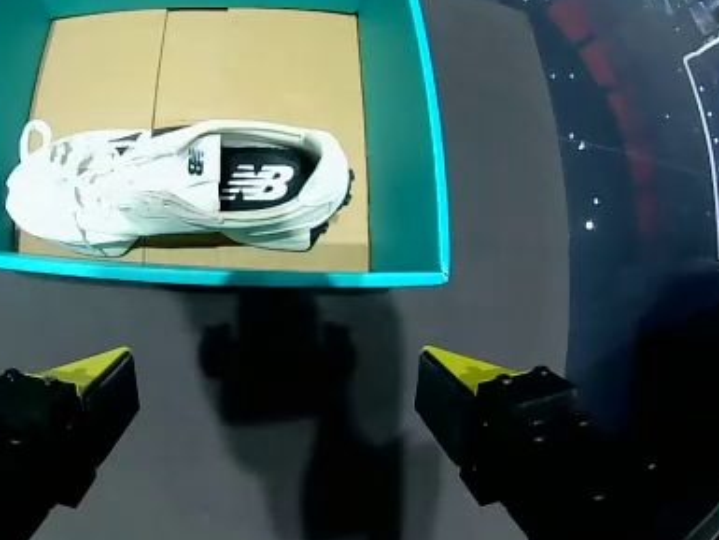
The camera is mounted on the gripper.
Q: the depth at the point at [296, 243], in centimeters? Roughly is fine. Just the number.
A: 34
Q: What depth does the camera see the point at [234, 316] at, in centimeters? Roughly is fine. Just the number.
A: 34
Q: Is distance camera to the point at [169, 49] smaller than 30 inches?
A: Yes.
